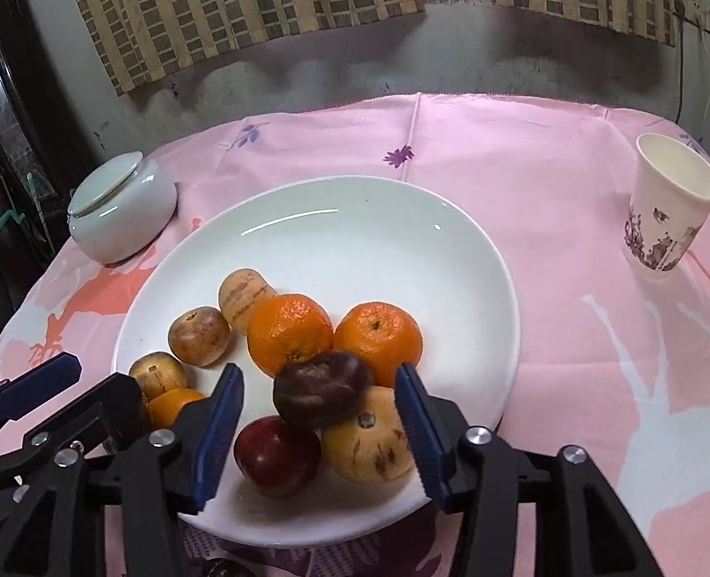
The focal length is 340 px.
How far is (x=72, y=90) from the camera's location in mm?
804

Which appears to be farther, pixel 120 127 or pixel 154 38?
pixel 120 127

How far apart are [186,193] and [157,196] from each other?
5.2 cm

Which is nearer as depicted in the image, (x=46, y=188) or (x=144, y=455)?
(x=144, y=455)

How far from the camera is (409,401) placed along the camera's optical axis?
0.334ft

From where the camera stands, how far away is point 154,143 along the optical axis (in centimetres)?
98.0

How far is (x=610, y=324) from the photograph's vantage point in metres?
0.17

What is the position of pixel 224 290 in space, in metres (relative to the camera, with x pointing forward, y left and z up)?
(0.193, 0.077, -0.001)

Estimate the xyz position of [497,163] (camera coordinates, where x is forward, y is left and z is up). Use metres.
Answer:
(0.274, -0.130, 0.111)

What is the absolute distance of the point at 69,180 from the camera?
3.041ft

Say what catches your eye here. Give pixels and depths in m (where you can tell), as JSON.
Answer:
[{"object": "paper cup", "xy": [670, 204]}, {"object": "plate", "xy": [465, 231], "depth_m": 0.204}, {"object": "tan fruit", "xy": [367, 447], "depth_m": 0.126}, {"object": "red apple", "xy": [278, 455], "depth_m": 0.130}]

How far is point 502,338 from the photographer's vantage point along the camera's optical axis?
0.16 meters

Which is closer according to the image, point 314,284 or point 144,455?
point 144,455

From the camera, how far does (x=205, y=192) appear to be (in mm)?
346

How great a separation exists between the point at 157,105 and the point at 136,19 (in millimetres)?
351

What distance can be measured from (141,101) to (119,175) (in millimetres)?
905

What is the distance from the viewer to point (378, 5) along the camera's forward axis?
1.699 feet

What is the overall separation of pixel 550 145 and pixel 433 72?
0.58 meters
